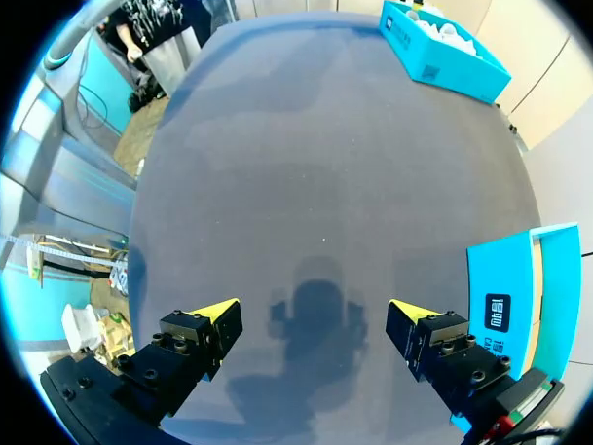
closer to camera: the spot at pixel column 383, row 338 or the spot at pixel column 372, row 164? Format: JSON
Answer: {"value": "spot at pixel column 383, row 338"}
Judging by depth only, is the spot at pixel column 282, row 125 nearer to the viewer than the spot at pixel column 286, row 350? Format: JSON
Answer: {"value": false}
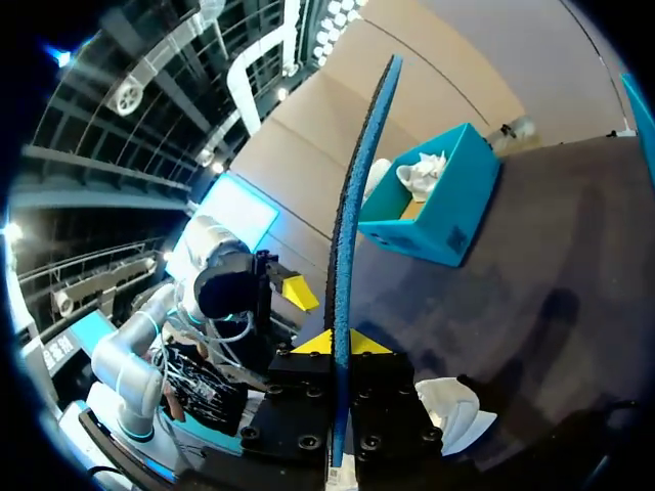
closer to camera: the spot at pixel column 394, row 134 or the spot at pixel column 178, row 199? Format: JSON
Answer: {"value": "spot at pixel column 394, row 134"}
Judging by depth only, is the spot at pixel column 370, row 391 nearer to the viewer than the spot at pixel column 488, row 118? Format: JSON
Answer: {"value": true}
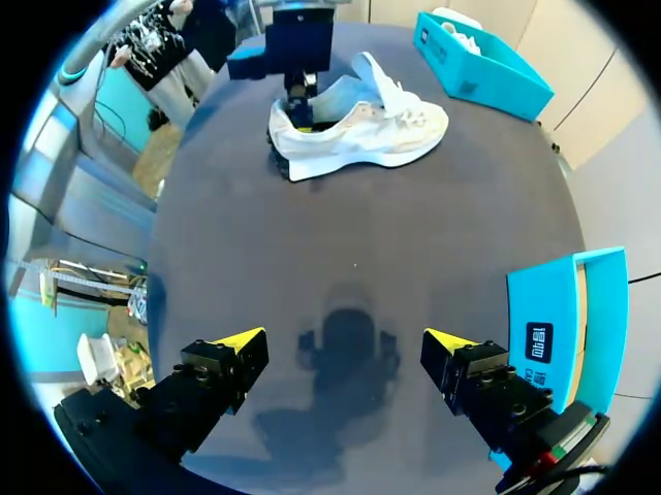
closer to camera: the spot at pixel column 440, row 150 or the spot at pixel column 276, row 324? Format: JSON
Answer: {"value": "spot at pixel column 276, row 324"}
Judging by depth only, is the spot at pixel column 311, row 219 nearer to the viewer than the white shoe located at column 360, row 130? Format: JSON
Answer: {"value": false}
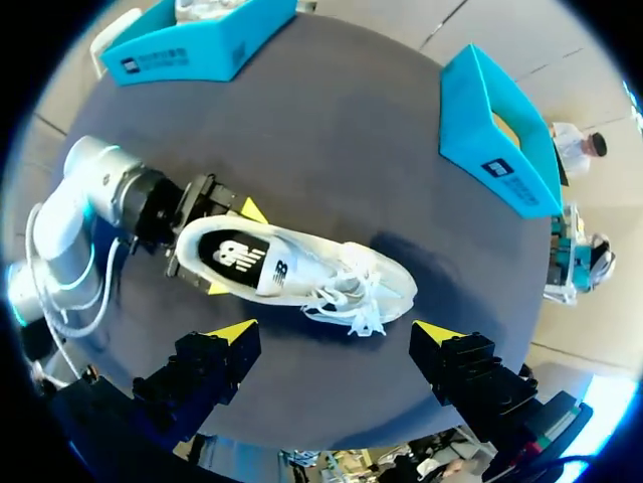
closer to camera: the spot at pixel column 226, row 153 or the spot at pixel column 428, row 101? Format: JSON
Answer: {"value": "spot at pixel column 226, row 153"}
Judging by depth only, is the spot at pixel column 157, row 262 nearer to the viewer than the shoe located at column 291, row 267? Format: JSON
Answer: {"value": false}
